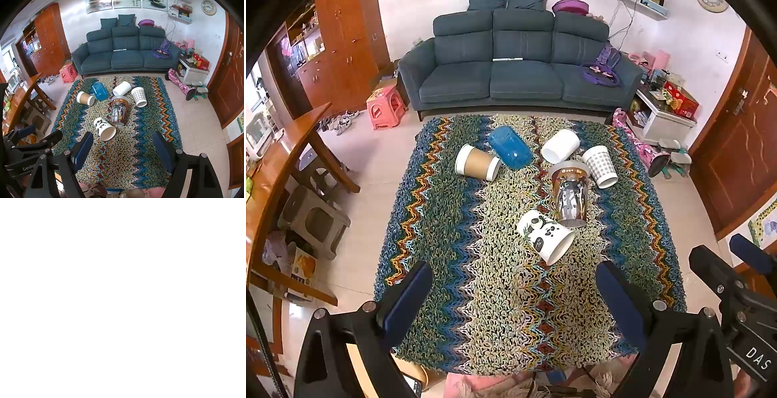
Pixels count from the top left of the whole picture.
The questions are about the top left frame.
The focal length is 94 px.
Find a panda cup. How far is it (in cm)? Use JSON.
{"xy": [104, 128], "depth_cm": 32.6}
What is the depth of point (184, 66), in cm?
147.3
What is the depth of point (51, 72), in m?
2.042
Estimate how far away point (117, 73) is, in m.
1.634
